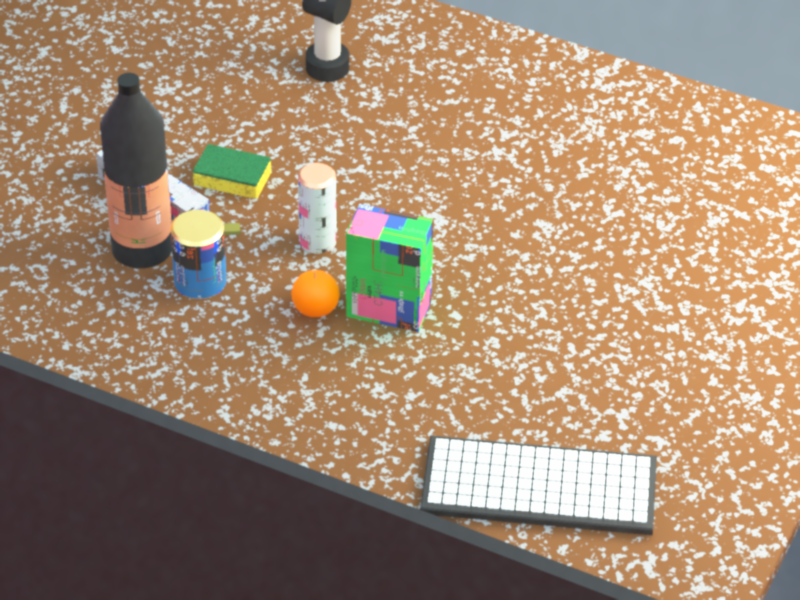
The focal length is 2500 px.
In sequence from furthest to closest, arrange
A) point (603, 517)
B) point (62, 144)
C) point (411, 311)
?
1. point (62, 144)
2. point (411, 311)
3. point (603, 517)

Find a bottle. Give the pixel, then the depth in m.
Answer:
(136, 177), 3.445 m

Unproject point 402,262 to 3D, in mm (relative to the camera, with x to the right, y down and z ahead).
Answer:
(3, -51, 3396)

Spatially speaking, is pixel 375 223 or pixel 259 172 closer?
pixel 375 223

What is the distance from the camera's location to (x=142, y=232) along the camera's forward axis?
351.8cm

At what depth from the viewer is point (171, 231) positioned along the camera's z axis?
11.369ft

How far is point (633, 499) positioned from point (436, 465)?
10.26 inches

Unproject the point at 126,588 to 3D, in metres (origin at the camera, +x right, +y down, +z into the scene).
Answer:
(-0.357, 0.377, 3.268)

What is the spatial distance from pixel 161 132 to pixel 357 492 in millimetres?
727

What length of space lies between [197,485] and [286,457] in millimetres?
282

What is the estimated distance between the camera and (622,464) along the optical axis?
3291 millimetres

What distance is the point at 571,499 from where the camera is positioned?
3.242m

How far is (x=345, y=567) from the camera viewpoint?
9.901 feet

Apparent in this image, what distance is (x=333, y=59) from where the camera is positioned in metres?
3.852

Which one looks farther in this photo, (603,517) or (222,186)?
(222,186)

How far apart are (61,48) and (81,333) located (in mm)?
634

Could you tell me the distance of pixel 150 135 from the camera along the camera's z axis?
3.410m

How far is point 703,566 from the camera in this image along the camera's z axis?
3.187 metres
